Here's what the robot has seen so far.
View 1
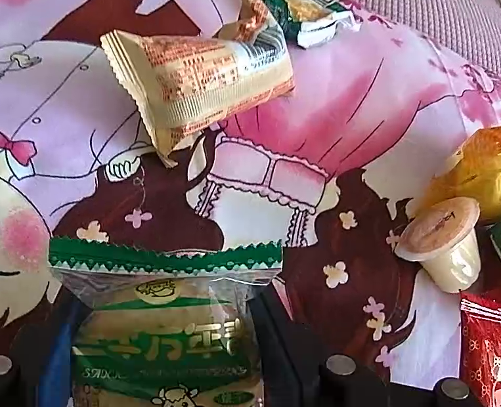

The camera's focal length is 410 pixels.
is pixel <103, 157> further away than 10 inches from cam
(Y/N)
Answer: N
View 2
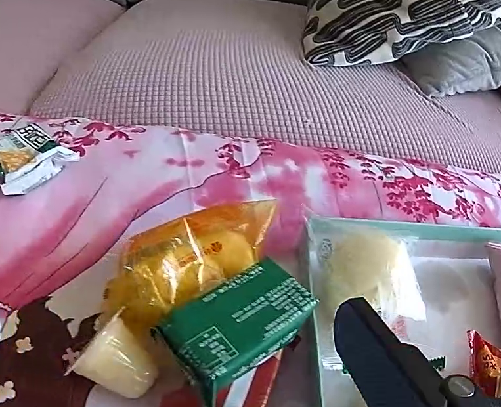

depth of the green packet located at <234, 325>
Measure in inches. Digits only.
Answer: 6.9
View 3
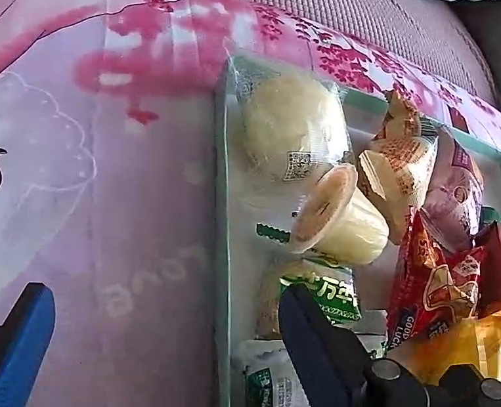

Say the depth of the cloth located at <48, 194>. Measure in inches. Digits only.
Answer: 6.7
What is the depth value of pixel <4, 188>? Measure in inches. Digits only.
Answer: 6.4
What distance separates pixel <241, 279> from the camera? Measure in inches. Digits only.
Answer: 7.3
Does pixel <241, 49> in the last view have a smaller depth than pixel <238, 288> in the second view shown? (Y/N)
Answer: N
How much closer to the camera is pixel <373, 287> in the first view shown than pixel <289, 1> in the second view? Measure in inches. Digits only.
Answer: 24.9
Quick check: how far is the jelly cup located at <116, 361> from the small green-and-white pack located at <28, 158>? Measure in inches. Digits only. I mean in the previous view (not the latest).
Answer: 7.1
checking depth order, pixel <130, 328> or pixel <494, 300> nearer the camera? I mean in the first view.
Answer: pixel <130, 328>
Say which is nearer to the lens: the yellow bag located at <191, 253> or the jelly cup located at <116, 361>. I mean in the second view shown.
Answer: jelly cup
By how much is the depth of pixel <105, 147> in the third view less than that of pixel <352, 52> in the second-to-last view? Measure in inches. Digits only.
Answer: 11.4
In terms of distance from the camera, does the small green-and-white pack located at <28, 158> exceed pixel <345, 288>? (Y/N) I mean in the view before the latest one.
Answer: Y
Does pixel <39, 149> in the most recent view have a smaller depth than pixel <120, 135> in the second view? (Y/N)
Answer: Y
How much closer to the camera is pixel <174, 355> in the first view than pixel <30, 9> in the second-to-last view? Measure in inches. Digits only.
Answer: 21.6
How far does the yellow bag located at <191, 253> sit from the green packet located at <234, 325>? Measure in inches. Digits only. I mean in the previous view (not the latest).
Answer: 1.9
